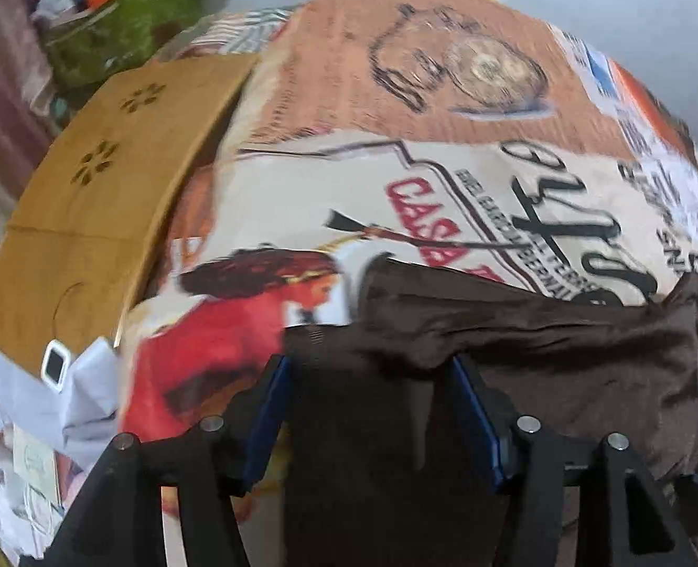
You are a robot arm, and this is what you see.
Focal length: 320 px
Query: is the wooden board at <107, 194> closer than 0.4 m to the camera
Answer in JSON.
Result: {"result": true}
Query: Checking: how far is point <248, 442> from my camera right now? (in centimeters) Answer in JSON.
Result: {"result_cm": 7.4}
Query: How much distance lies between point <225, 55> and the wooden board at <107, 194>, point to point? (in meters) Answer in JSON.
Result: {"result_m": 0.296}
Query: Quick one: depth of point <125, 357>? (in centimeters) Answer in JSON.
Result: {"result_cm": 13.4}
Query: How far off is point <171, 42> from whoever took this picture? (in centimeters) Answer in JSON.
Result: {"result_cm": 49.8}
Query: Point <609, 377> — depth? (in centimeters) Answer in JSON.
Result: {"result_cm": 10.7}
